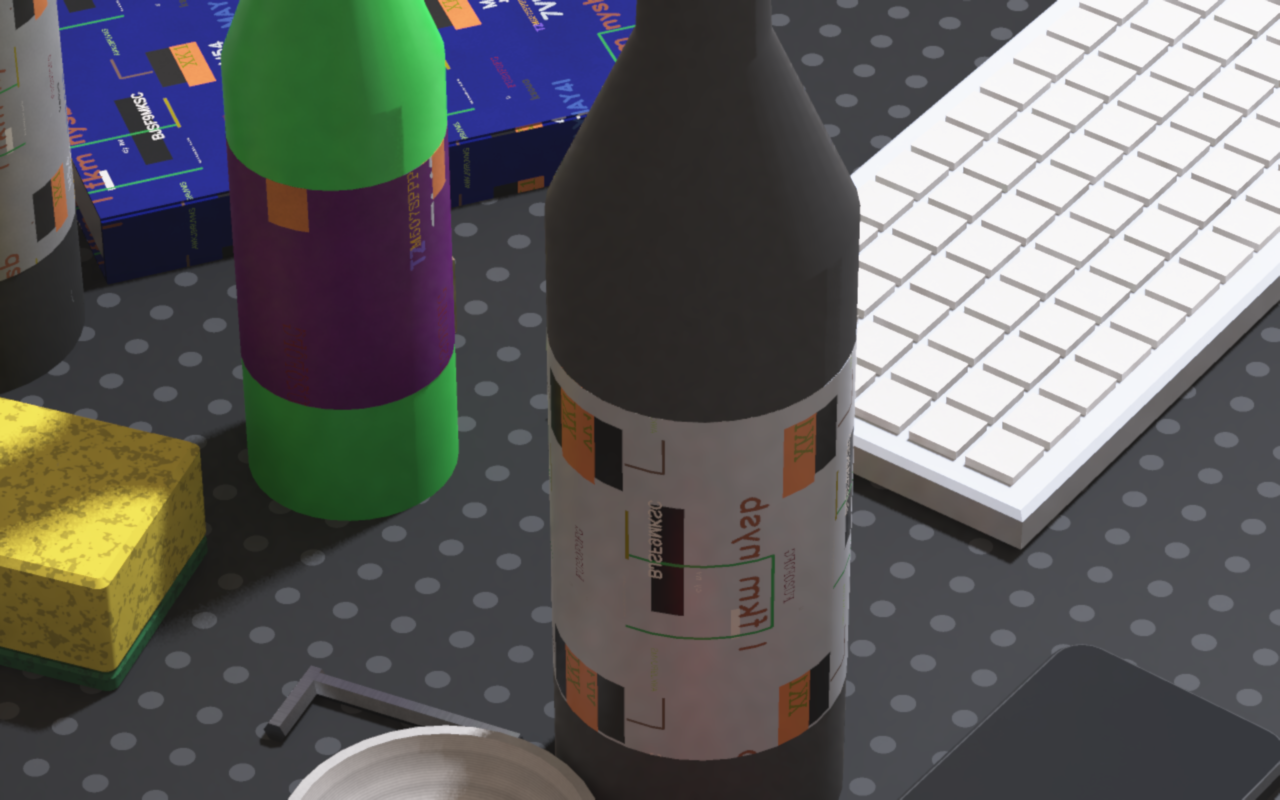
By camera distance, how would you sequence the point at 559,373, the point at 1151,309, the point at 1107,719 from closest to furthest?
the point at 559,373
the point at 1107,719
the point at 1151,309

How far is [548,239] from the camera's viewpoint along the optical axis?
1169 mm

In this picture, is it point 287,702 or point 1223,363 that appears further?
point 1223,363

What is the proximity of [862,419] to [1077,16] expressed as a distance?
21.0 centimetres

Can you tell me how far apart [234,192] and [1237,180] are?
0.323 metres

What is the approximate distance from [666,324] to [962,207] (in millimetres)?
322

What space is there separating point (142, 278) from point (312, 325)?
0.472ft

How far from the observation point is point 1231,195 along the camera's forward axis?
4.790 ft

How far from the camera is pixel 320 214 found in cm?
130.4

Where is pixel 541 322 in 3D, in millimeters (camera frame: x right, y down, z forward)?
(-29, -23, 1441)

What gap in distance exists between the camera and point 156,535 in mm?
1319

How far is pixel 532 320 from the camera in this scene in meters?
1.442

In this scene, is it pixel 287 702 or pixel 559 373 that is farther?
pixel 287 702

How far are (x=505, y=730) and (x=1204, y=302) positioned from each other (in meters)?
0.265

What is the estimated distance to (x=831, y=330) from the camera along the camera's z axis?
1.169m

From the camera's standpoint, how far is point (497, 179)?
58.46 inches

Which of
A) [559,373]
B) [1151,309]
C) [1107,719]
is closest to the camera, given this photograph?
[559,373]

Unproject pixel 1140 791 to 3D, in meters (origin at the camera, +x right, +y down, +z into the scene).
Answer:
(0.130, 0.102, 1.272)

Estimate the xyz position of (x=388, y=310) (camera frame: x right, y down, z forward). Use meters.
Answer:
(-0.068, -0.024, 1.328)

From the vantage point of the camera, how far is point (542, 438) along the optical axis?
139.9 cm

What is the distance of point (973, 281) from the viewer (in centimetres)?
142.8

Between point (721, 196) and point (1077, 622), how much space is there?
0.813 ft
